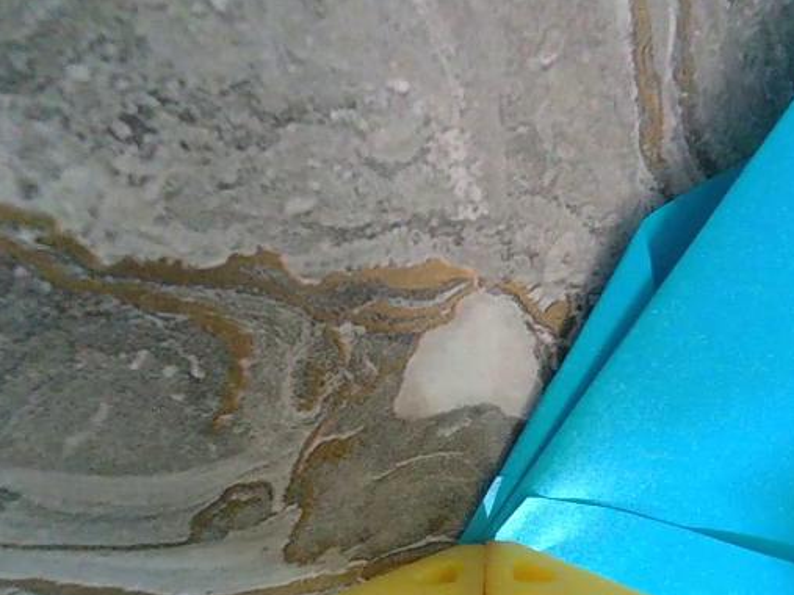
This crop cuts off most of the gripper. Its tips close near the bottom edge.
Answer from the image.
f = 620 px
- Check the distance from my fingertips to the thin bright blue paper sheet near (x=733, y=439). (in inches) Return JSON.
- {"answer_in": 2}
